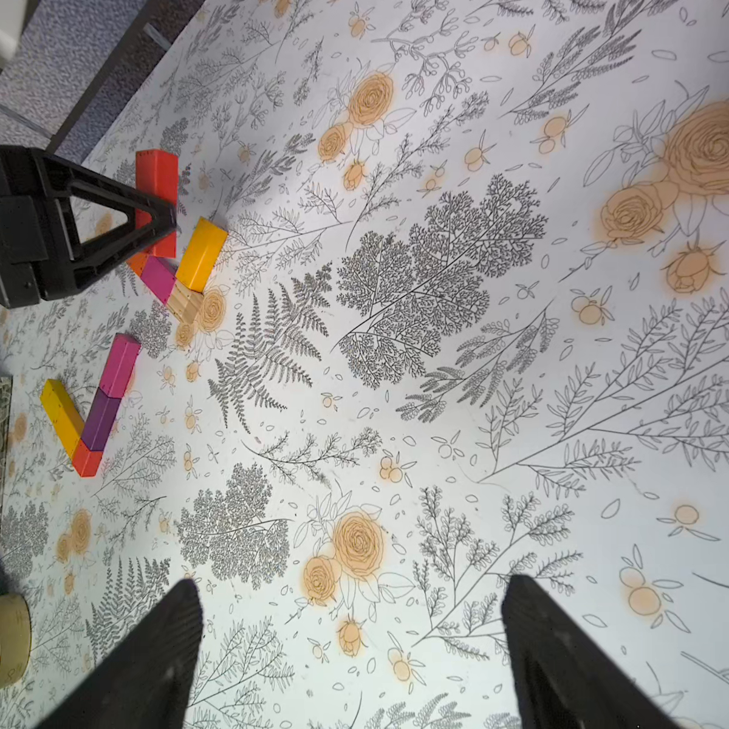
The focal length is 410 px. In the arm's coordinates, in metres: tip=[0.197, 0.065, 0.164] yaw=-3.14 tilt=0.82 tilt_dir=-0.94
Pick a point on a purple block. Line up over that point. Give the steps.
Purple block: pixel (102, 414)
Going straight down, the gripper lands at: (503, 510)
Offset right in the image ≈ -0.403 m
Offset up in the image ≈ 0.059 m
Image right, in the arm's axes = (cos(yaw), sin(yaw)) = (cos(-3.14), sin(-3.14)) = (-1.000, -0.002)
Image up, in the arm's axes = (-sin(yaw), cos(yaw)) = (0.002, -1.000)
Move = offset right · image right + offset up · image up = -0.403 · (-1.000, -0.002) + 0.059 · (0.002, -1.000) = (0.403, -0.058) m
New position = tip + move = (0.197, 0.065) + (0.403, -0.058) = (0.600, 0.007) m
Length of the move = √(0.403² + (-0.058)²) = 0.407 m
Lined up before moving (within 0.02 m)? 0.407 ≥ 0.02, so no
